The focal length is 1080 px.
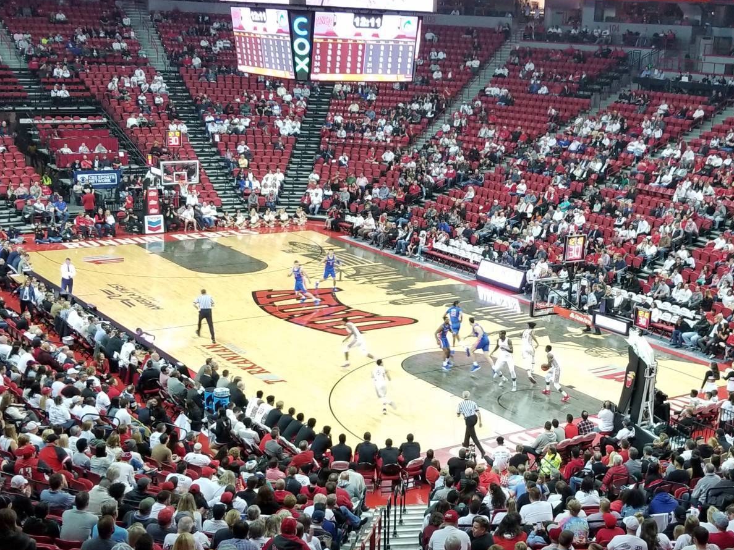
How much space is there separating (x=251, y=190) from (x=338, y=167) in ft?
11.5

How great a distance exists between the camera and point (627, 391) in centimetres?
1972

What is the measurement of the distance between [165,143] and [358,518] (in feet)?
105

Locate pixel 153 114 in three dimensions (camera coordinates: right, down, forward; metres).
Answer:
(-8.45, -6.36, 44.65)

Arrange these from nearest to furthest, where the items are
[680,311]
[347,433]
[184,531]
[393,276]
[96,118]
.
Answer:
[184,531] < [347,433] < [680,311] < [393,276] < [96,118]

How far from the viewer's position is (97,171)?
3951 cm

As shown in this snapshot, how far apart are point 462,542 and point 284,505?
3349 mm

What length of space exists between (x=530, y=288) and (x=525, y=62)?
58.2ft

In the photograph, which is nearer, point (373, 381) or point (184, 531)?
point (184, 531)

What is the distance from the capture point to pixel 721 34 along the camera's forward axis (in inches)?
1664

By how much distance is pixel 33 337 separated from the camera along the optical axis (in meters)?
22.8

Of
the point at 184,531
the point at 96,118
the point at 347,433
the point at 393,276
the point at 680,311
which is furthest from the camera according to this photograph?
the point at 96,118

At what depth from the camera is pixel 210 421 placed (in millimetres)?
19249

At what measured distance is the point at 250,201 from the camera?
1660 inches

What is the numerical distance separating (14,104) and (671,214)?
25352mm

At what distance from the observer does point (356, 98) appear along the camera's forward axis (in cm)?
4749

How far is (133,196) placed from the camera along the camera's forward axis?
40.0 metres

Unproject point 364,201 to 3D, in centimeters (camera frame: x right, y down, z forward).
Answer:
(-5, -272, 4064)

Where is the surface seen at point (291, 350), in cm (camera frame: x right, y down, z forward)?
(-176, 179, 2570)

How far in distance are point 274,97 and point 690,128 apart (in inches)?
727

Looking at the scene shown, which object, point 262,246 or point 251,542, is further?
point 262,246

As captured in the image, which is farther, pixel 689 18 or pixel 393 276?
pixel 689 18

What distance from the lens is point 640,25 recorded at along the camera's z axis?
45.8m
